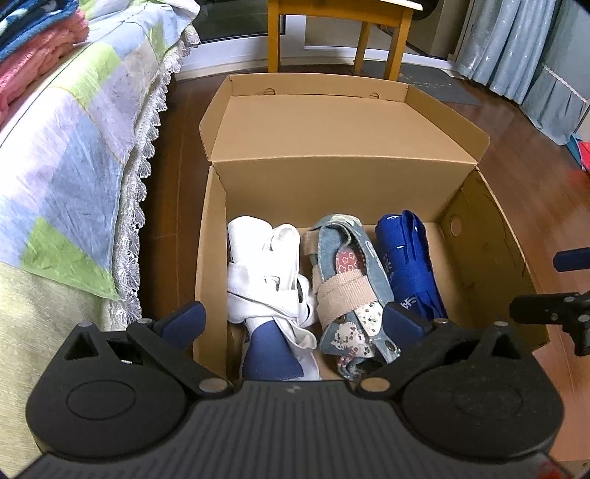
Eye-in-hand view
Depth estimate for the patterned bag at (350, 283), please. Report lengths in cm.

26.4cm

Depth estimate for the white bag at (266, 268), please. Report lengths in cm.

27.7cm

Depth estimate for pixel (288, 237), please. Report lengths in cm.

30.5cm

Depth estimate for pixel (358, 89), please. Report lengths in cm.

43.2cm

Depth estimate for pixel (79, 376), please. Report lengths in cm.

5.4cm

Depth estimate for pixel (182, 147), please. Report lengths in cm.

73.5cm

